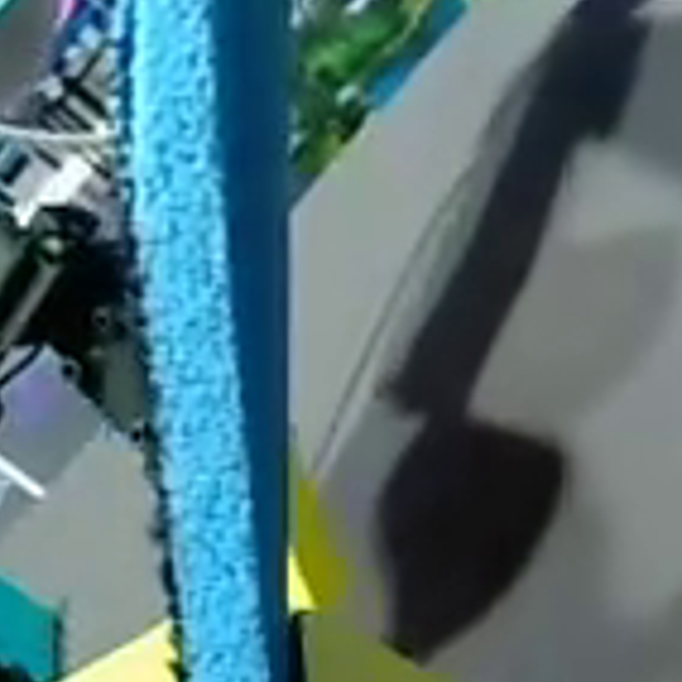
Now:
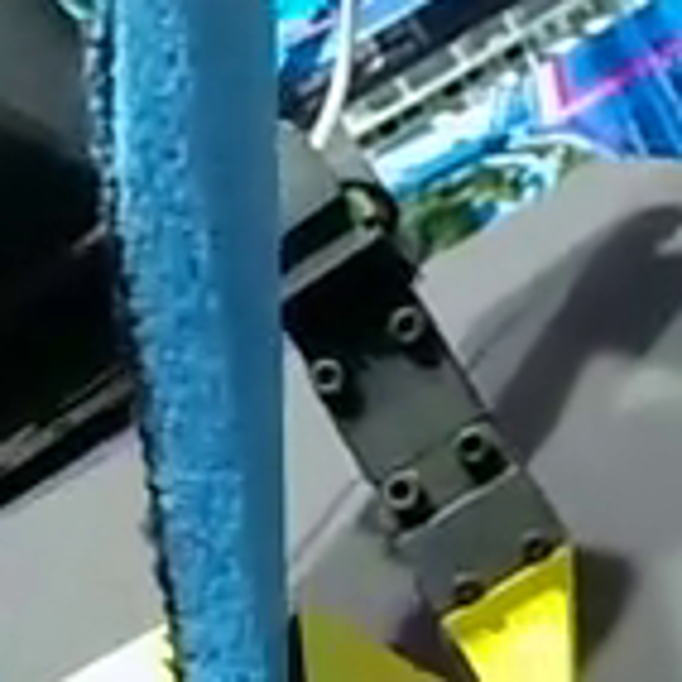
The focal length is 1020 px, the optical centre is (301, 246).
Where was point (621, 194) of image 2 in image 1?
[533, 18]
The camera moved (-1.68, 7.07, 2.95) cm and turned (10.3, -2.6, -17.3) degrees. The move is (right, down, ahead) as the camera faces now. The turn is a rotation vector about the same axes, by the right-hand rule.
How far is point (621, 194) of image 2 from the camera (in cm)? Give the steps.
Same point in image 1: (533, 18)
Lens distortion: too large to triangulate
Depth by eye ≈ 75.2 cm
